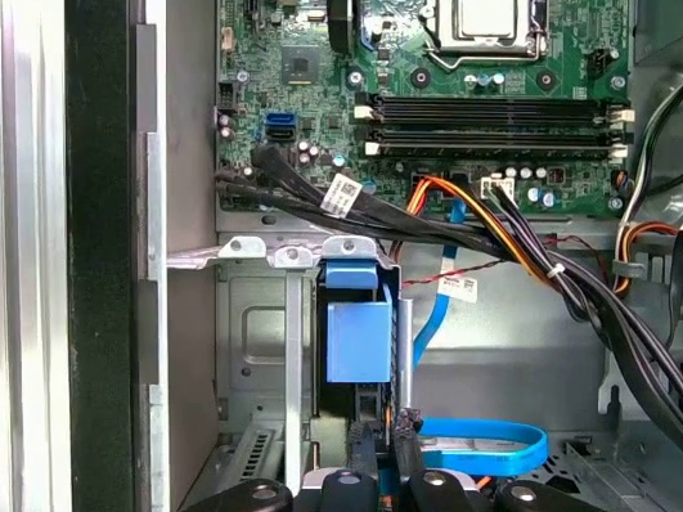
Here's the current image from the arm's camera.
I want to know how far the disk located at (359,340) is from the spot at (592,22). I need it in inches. Measured point to point, the disk located at (359,340) and the spot at (592,22) are 10.1 in apart.
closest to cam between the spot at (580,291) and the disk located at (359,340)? In the comparison between the spot at (580,291) and the disk located at (359,340), the closer to the camera is the disk located at (359,340).
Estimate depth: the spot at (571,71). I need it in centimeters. The distance from the camera to the spot at (571,71) is 29.8 cm.
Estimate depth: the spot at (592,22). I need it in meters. The depth of the spot at (592,22) is 0.296 m.
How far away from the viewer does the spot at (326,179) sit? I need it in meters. From where the picture was taken, the spot at (326,179) is about 0.301 m away.
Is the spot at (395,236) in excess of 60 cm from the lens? No.
